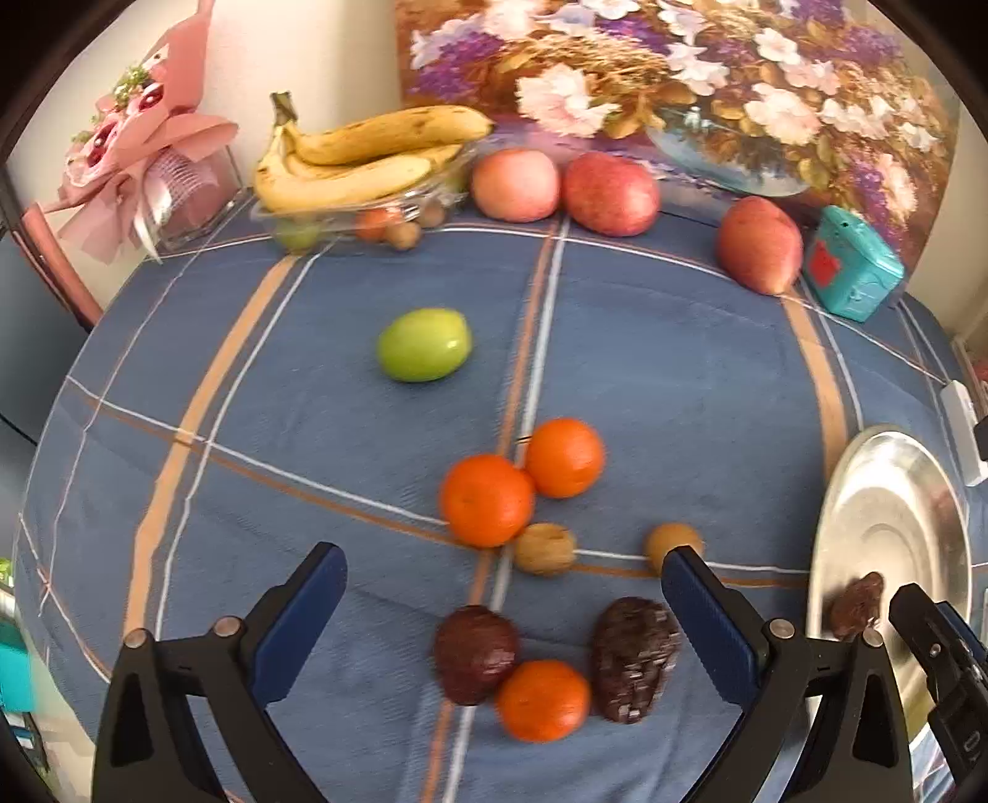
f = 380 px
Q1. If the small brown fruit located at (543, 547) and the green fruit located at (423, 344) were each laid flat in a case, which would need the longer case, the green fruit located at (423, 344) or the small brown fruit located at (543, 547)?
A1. the green fruit

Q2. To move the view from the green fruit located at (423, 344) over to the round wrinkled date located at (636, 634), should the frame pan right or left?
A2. right

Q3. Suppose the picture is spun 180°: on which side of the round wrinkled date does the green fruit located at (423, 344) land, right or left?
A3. right

